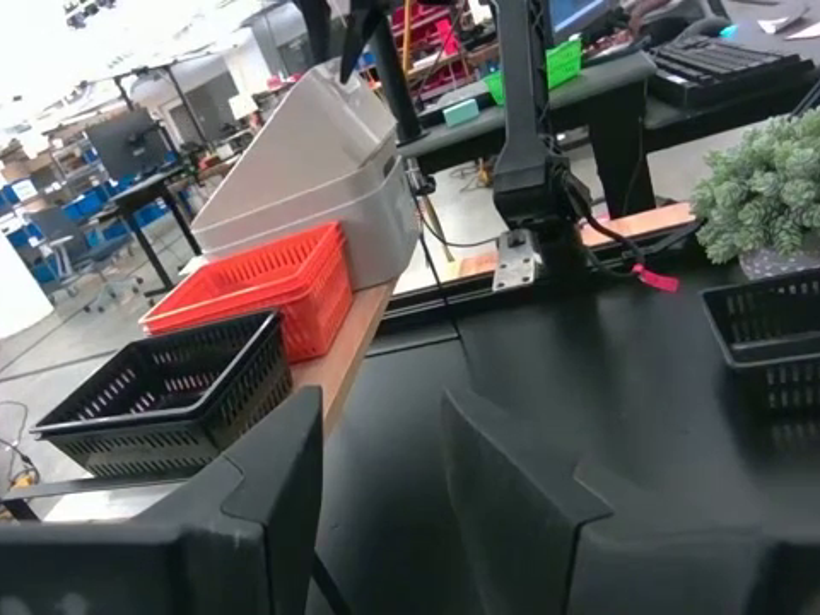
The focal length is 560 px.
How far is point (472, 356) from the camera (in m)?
0.609
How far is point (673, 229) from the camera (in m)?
0.629
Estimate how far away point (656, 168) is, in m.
0.914
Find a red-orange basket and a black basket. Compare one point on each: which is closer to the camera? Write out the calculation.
Red-orange basket: at (277, 287), depth ≈ 39.1 cm
Black basket: at (135, 393), depth ≈ 43.5 cm
Compare the depths: 39.1 < 43.5
Answer: red-orange basket
